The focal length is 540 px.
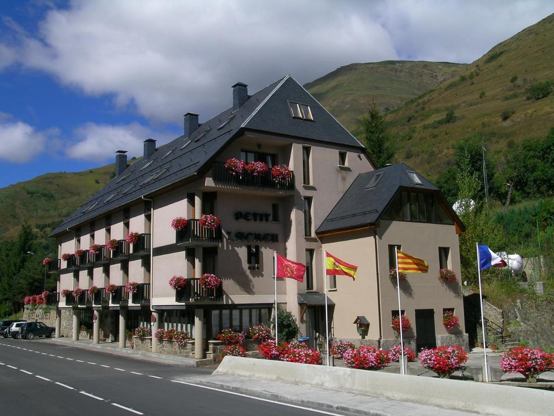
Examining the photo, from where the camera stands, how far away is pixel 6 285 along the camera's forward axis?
3130 inches

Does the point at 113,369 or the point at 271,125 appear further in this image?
the point at 271,125

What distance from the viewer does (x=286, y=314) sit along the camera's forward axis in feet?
86.4

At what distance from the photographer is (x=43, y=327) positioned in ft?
161

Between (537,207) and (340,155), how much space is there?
80.3 ft

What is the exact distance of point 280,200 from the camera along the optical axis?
28.6 meters

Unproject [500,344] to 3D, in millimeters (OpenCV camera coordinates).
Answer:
(12050, 7340, 29125)

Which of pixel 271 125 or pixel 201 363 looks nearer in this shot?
pixel 201 363

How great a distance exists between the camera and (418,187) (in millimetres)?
27281

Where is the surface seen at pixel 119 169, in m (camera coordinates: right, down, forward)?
(-14.50, -3.56, 49.78)

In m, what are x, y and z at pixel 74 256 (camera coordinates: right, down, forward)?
(-15.61, 3.71, 41.50)

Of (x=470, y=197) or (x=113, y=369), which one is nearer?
(x=113, y=369)

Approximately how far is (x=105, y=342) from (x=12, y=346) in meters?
6.32

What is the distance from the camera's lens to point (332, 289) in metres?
27.8

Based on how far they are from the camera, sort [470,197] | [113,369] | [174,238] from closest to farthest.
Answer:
[113,369] < [174,238] < [470,197]

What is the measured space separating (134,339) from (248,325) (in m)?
9.18

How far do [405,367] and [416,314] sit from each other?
8973 millimetres

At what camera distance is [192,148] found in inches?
1271

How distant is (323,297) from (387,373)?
1364 cm

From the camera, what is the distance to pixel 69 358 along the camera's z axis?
91.2 feet

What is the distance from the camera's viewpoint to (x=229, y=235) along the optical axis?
26141 millimetres

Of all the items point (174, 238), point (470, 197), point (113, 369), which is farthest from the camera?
point (470, 197)

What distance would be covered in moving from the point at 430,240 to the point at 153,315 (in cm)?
1520
